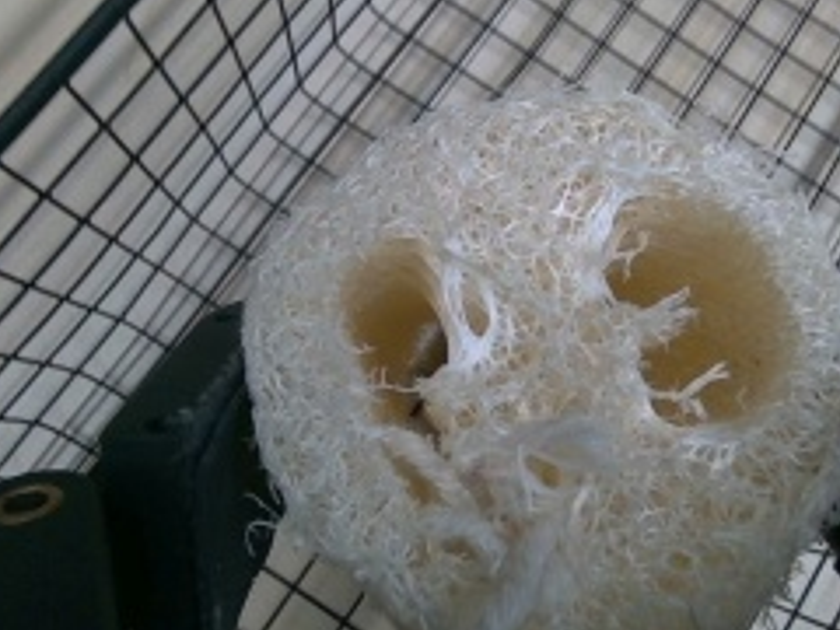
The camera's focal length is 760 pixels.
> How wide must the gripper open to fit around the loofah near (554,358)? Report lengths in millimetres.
49
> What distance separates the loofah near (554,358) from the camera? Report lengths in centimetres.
6.2
